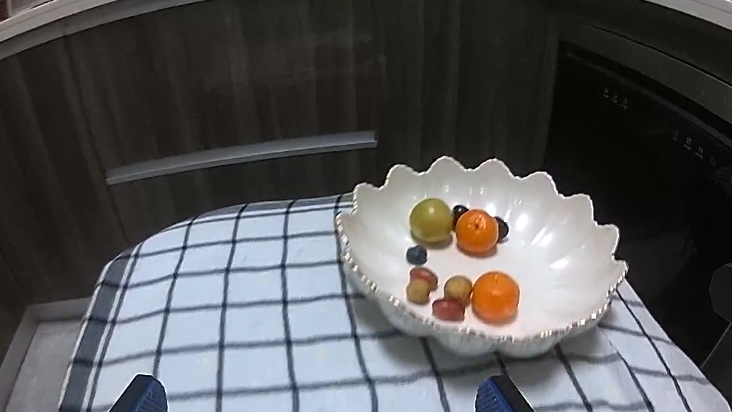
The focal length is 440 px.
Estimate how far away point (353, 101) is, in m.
0.83
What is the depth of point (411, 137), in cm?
89.6
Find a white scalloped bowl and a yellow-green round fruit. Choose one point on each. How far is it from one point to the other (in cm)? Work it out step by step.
White scalloped bowl: at (560, 257), depth ~ 42.0 cm
Yellow-green round fruit: at (430, 219), depth ~ 45.0 cm
Offset across the image ~ 14.8 cm
Depth offset = 45.0 - 42.0 = 3.0 cm
Total distance = sqrt(offset across the image**2 + depth offset**2) = sqrt(14.8**2 + 3.0**2) = 15.1 cm
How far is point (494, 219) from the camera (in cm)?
44.2
